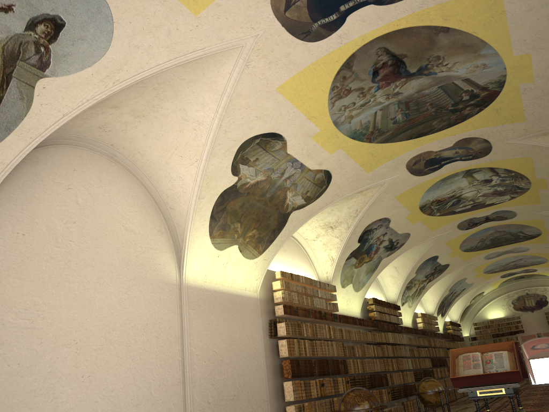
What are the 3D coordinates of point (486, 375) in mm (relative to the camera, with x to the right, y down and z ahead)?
(4003, 3024, 8974)

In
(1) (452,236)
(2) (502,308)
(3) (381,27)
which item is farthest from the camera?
(2) (502,308)

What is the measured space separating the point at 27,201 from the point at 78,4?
11.1ft

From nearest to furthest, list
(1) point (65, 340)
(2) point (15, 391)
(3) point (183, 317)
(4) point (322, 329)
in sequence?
(2) point (15, 391) → (1) point (65, 340) → (3) point (183, 317) → (4) point (322, 329)

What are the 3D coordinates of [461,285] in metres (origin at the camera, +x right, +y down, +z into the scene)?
(12.22, 4.55, 31.09)

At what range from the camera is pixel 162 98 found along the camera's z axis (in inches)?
351

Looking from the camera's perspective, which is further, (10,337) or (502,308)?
(502,308)

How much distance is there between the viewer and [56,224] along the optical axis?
329 inches

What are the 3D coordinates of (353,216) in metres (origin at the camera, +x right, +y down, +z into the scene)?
(2.64, 0.03, 16.00)

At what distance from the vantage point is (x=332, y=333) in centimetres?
1563

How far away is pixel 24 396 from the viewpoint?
23.3 feet

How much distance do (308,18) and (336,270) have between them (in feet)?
35.2

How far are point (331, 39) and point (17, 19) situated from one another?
16.7 ft

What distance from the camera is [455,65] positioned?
981 cm

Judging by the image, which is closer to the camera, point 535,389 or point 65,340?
point 65,340

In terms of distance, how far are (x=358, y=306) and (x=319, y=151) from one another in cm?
973

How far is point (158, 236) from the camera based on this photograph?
10.6 m

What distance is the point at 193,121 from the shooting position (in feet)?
31.3

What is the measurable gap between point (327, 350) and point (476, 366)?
6336 millimetres

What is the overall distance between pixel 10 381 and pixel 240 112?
6135mm

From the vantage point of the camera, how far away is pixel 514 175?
51.5 feet

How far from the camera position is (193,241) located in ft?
35.9

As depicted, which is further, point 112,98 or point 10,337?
point 112,98
